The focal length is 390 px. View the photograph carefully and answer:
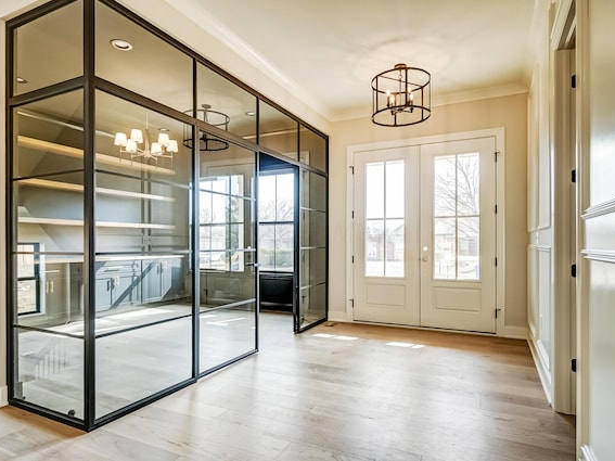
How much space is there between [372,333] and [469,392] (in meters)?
1.93

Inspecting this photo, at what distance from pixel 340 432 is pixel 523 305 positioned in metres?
3.28

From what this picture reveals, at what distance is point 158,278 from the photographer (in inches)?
122

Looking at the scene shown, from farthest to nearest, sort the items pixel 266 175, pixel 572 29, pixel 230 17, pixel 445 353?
pixel 266 175 > pixel 445 353 > pixel 230 17 > pixel 572 29

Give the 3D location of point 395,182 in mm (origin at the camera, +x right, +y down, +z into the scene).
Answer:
(1210, -656, 5273)

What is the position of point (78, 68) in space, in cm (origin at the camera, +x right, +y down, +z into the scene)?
(-146, -103, 250)

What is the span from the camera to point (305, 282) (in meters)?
5.17

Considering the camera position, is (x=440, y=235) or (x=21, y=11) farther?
(x=440, y=235)

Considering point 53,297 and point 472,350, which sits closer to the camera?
point 53,297

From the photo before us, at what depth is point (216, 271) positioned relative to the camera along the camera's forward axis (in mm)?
3584

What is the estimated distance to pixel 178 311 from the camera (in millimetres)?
3199

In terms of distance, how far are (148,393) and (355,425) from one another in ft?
5.08

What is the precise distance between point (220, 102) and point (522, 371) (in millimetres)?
3703

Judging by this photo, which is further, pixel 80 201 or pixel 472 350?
pixel 472 350

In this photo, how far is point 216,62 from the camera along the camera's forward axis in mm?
3466

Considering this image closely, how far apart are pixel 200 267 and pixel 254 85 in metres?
1.97

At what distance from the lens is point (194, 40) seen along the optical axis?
3.20 m

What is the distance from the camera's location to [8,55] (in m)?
2.81

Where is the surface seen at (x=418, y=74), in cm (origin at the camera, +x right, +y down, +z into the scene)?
(126, -178, 436)

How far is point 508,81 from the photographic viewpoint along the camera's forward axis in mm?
4525

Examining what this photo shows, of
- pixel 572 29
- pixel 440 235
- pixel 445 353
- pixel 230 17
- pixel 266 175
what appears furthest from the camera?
pixel 266 175

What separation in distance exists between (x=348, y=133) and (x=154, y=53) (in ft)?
10.4

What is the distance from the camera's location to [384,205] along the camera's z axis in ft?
17.5
